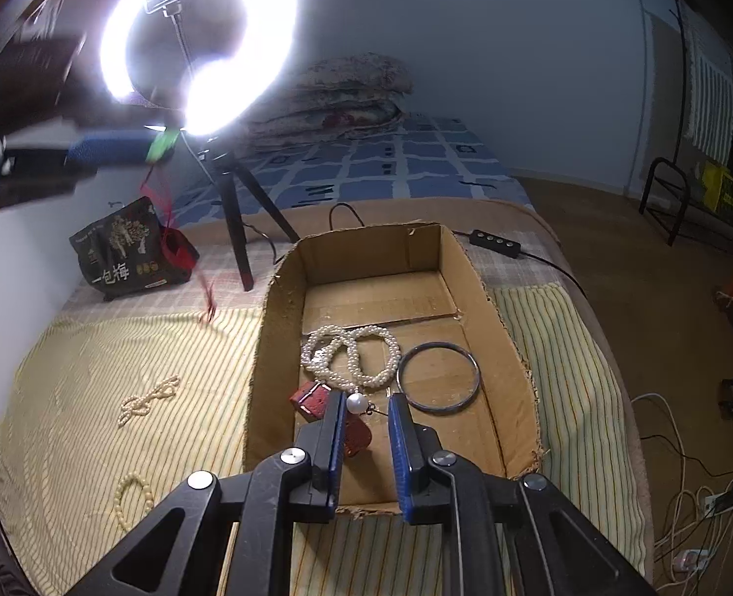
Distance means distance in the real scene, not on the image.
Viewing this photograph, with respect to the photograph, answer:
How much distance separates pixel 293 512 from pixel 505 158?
1.76 meters

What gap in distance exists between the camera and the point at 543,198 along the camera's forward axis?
124.1 centimetres

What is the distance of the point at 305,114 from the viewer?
0.93 metres

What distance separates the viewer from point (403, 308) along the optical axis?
0.30 meters

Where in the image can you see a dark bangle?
(439, 377)

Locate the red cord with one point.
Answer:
(168,228)

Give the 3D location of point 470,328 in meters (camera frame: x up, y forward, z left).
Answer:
(-0.026, 0.259, -0.093)

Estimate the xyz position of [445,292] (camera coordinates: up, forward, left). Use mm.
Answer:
(7, 313, -83)

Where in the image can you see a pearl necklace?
(351, 354)

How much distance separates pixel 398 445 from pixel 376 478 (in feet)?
0.42

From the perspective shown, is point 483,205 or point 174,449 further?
point 483,205

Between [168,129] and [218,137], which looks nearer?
[168,129]

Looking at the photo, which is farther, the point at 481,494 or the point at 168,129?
the point at 168,129

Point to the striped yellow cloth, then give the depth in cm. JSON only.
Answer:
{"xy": [139, 351], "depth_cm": 30.8}

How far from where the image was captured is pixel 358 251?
0.33 meters

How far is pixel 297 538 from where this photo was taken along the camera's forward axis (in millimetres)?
158

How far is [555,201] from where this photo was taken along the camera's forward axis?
3.993 ft

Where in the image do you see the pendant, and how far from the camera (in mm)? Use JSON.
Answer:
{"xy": [161, 147], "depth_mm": 108}

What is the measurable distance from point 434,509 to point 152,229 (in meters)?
0.47

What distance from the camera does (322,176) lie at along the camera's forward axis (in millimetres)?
707

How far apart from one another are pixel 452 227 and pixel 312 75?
81.3cm

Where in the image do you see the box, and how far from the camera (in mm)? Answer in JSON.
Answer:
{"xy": [274, 351], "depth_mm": 234}

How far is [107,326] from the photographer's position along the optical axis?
354 millimetres
